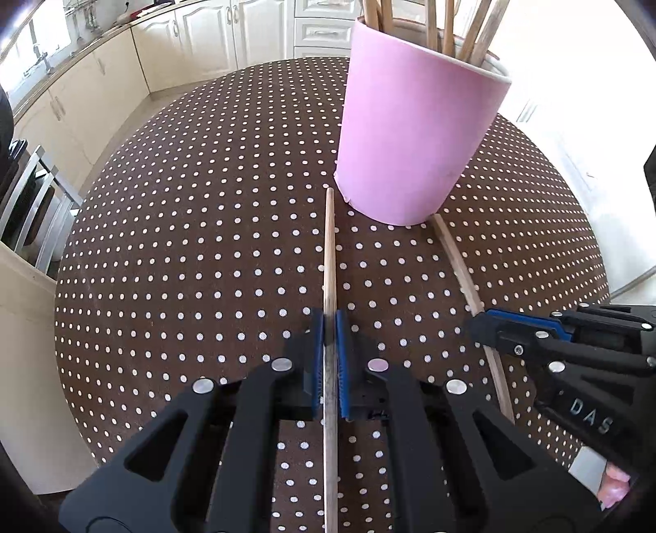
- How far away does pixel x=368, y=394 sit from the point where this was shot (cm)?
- Pixel x=368, y=394 sits about 7.1 cm away.
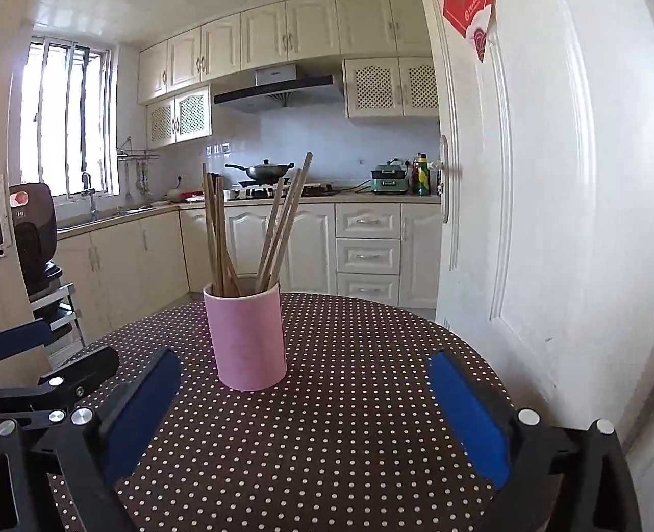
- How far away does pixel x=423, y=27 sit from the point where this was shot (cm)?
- Pixel x=423, y=27 sits about 141.8 cm away.
